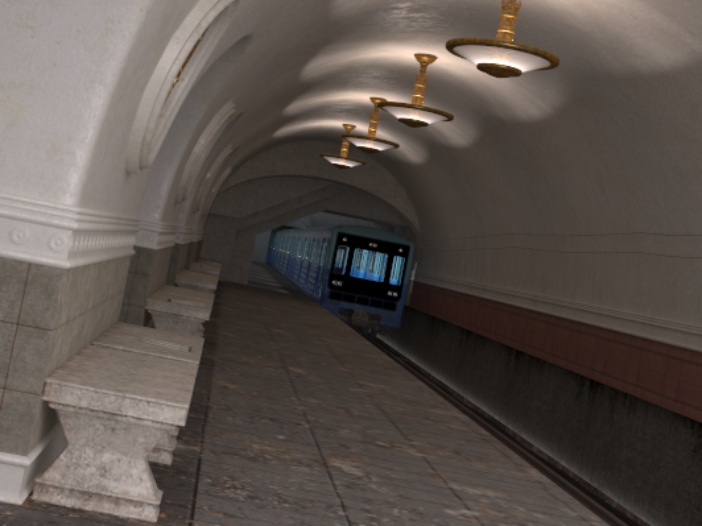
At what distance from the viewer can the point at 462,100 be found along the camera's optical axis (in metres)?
17.5

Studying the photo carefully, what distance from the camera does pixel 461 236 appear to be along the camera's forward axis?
24.7m

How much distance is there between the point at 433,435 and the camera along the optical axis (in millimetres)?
9313

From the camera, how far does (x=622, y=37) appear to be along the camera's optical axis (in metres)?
11.1

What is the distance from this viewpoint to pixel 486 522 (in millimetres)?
6368

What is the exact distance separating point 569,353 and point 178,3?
12.1 m

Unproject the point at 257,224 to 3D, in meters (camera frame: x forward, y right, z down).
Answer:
(31.79, -2.54, -1.05)

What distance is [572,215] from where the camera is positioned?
1662 centimetres

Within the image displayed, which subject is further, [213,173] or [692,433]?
[213,173]

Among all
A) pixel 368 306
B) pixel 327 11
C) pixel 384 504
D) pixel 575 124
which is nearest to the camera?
pixel 384 504

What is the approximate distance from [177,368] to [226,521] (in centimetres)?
111

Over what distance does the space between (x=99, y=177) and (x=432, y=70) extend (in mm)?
11359

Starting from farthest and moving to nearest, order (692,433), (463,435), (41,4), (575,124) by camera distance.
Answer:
(575,124), (692,433), (463,435), (41,4)

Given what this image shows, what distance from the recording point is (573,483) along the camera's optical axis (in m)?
15.0

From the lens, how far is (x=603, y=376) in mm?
15048

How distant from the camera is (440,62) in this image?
15.5 metres

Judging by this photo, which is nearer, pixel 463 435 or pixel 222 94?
pixel 463 435

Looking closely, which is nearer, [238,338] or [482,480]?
[482,480]

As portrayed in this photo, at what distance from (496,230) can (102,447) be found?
55.4ft

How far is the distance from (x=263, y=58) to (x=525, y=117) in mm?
5650

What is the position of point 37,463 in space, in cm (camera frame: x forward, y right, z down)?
(518, -139, 89)

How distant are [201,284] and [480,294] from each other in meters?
7.38

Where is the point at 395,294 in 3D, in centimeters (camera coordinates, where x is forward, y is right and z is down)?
(3028, 112, 79)
